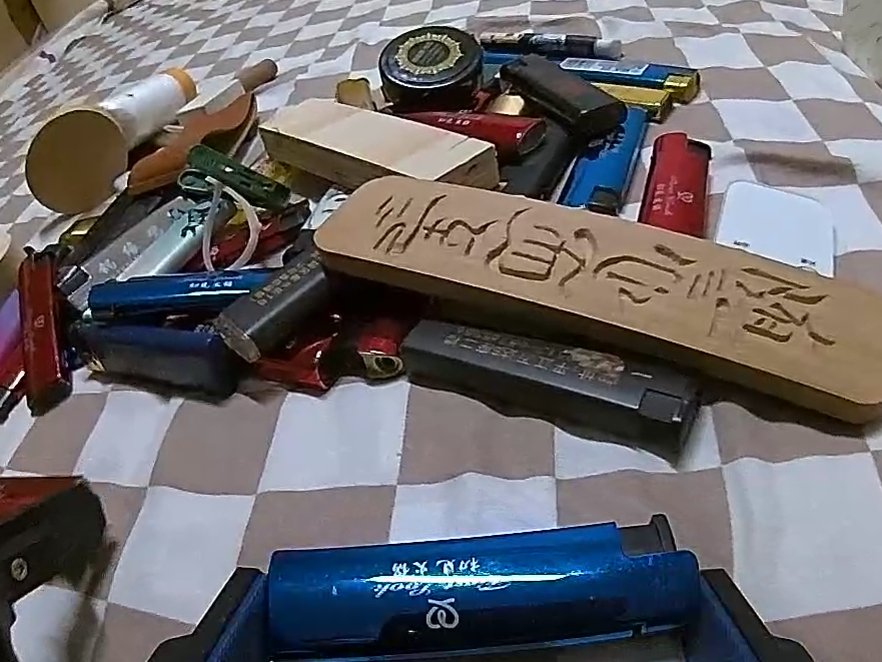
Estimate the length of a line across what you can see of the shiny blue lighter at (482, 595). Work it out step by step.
Real size ~ 2.1 cm
Edge pixels: (477, 537), (487, 651)
Apparent size = sqrt((487 - 477)**2 + (651 - 537)**2) = 114 px
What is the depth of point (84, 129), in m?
0.275
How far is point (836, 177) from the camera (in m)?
0.188
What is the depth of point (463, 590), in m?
0.104
